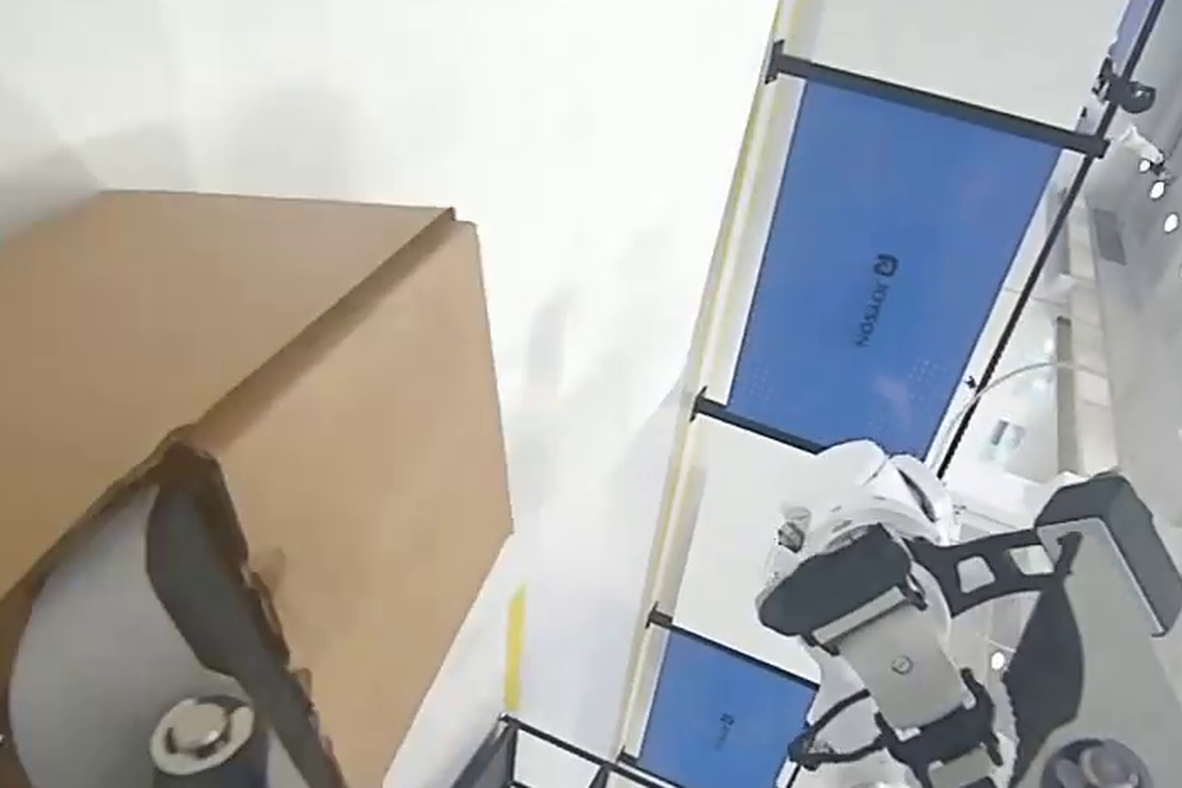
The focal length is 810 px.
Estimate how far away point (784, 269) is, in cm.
325.2
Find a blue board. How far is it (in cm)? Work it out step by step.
Location: (904, 215)
Opposite edges: (766, 247), (990, 308)
Apparent span = √((990 - 766)² + (308 - 247)²) = 232 px
Physical span ≈ 89.5 cm
Distance from the camera = focal length · physical span / apparent span = 810 · 89.5 / 232 = 312.5 cm
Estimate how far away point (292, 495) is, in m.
0.123
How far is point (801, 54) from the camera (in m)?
2.788
